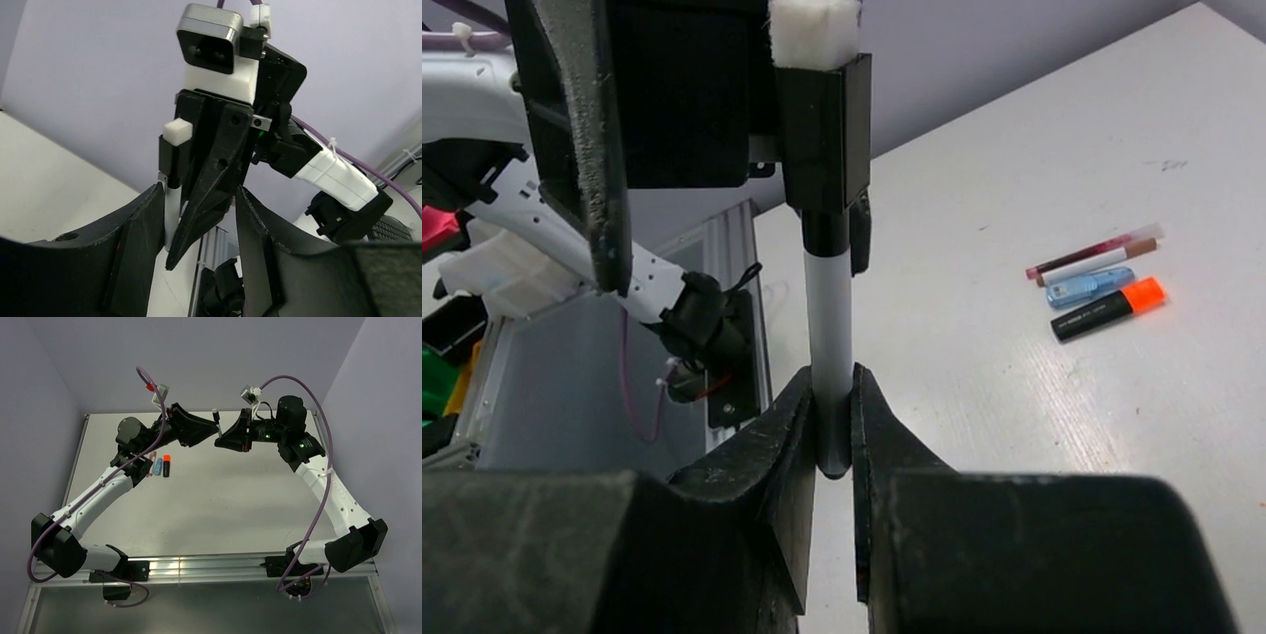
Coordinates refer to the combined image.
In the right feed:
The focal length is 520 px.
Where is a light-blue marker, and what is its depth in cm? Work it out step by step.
Position in the image: (1088, 287)
Edges: (1047, 300), (1133, 272)
Apparent span = sqrt((1133 - 1047)^2 + (300 - 272)^2) = 90 px
Real span ≈ 8.8 cm
Distance from the camera = focal length * real span / apparent span = 520 * 8.8 / 90 = 50.8 cm
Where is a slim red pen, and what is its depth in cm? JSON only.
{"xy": [1079, 256], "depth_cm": 55.7}
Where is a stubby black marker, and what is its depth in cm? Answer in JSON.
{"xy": [1098, 312], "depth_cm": 50.5}
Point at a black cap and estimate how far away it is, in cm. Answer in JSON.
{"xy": [825, 235], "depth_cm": 9.1}
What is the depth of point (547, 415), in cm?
77.9
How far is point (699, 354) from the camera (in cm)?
61.3
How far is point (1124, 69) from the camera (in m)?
0.68
